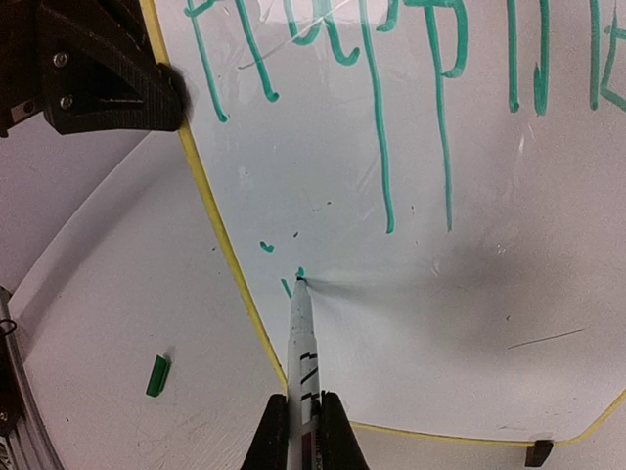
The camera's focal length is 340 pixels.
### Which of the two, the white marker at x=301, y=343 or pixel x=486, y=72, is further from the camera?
white marker at x=301, y=343

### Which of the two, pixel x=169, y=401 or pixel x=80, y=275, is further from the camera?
pixel x=80, y=275

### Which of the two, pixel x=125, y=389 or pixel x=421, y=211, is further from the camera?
pixel x=125, y=389

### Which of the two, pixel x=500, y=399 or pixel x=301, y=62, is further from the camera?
pixel x=500, y=399

